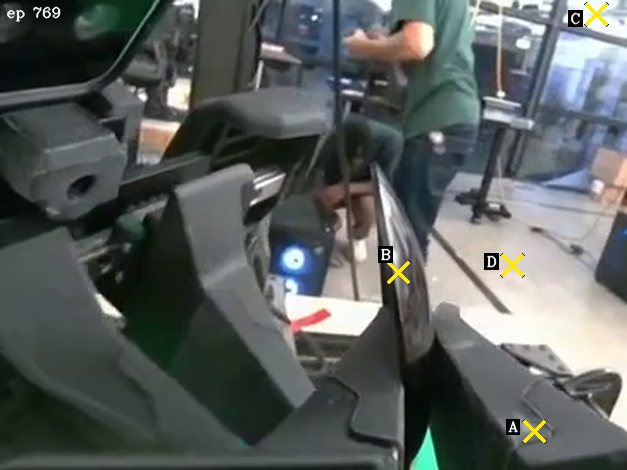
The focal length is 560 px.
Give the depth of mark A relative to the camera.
~0.06 m

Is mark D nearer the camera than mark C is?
yes

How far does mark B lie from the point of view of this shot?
~0.09 m

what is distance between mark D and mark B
~3.52 m

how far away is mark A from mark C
~5.57 m

